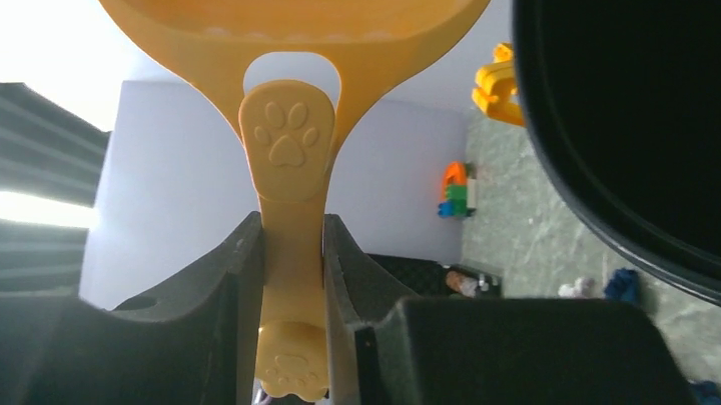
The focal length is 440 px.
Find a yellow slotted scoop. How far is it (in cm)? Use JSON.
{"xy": [203, 27], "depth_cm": 10.6}
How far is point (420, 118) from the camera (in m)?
1.10
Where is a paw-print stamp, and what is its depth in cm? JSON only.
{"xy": [285, 117], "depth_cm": 10.7}
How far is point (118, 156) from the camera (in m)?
1.07
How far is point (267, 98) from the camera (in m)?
0.10
